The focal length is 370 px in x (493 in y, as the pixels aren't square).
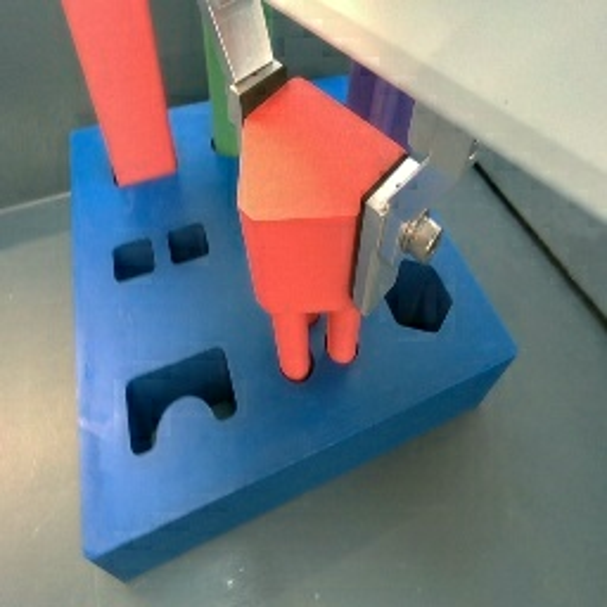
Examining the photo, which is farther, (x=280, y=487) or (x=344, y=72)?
(x=344, y=72)

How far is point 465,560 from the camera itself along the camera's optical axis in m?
0.20

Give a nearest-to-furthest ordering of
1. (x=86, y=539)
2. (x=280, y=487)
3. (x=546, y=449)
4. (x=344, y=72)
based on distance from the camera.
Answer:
(x=86, y=539)
(x=280, y=487)
(x=546, y=449)
(x=344, y=72)

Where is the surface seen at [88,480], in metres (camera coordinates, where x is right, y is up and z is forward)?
(-0.092, -0.059, 0.163)

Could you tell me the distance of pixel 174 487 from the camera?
0.16 m

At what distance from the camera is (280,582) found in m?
0.19

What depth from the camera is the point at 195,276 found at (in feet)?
0.71

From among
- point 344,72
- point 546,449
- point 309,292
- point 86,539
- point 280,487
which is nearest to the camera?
point 309,292

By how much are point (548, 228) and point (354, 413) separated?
0.24 m

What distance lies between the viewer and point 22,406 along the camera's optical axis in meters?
0.23

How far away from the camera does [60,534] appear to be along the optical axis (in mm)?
197

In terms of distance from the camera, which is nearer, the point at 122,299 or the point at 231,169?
the point at 122,299

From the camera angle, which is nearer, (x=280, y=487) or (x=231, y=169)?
(x=280, y=487)

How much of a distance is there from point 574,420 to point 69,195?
0.41 meters

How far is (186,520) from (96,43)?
0.619 ft

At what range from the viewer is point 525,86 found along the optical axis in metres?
0.06

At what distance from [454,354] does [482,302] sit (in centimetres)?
3.8

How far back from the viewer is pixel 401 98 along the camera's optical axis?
20.0cm

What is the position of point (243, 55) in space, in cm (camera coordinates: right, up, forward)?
(-1.9, 6.5, 12.9)

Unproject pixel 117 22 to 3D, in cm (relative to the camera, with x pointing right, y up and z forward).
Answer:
(-9.4, 11.1, 19.3)

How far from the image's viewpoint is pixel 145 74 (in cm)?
21.4

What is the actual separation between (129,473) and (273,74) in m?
0.14

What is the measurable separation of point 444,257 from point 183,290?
16.2cm
